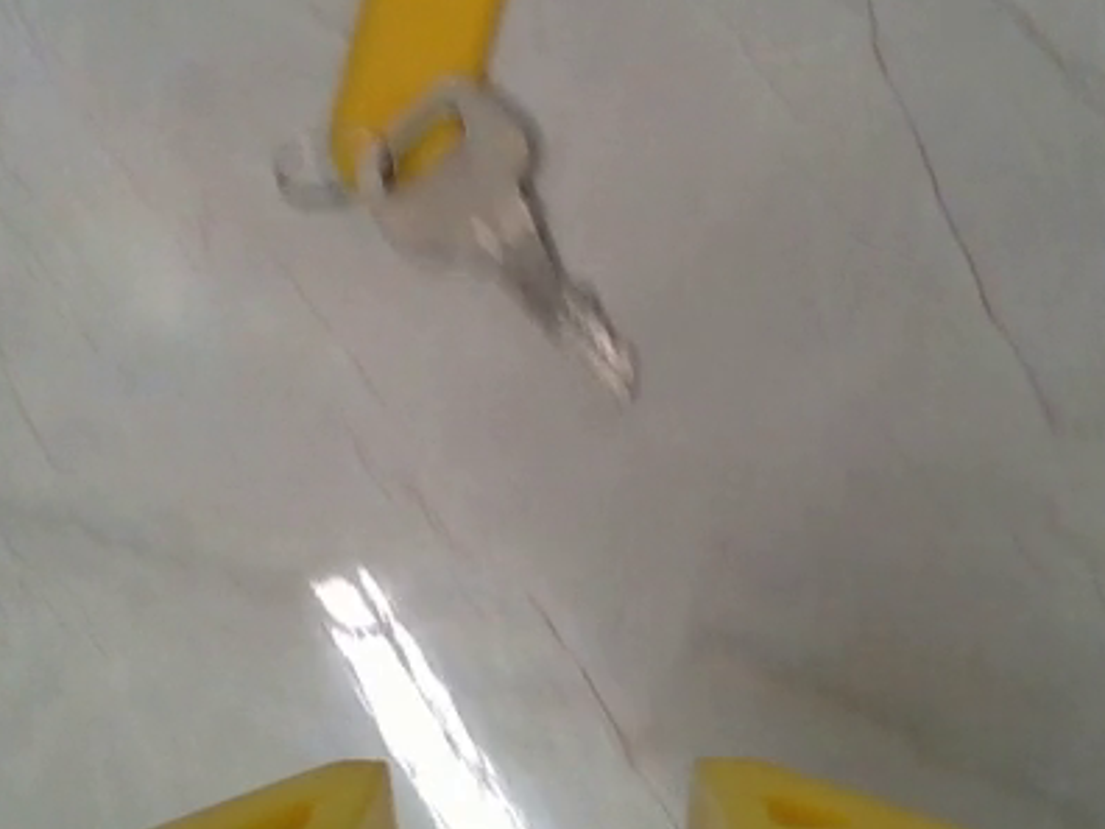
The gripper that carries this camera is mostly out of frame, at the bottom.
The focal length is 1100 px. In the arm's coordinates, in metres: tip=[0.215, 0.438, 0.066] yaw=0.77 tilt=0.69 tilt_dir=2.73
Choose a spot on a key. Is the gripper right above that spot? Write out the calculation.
Key: pixel (428, 40)
Spot straight below the gripper: (657, 737)
Offset right in the image ≈ -0.031 m
Offset up in the image ≈ 0.101 m
Image right, in the arm's axes = (cos(yaw), sin(yaw)) = (cos(0.77), sin(0.77)) = (0.718, 0.696)
Image up, in the arm's axes = (-sin(yaw), cos(yaw)) = (-0.696, 0.718)
Move = offset right * image right + offset up * image up = -0.031 * (0.718, 0.696) + 0.101 * (-0.696, 0.718) = (-0.093, 0.051) m
Target = tip + move = (0.215, 0.438) + (-0.093, 0.051) = (0.122, 0.489) m
Distance to move = sqrt((-0.093)^2 + 0.051^2) = 0.106 m
Lined up (within 0.02 m)? 0.106 >= 0.02, so no
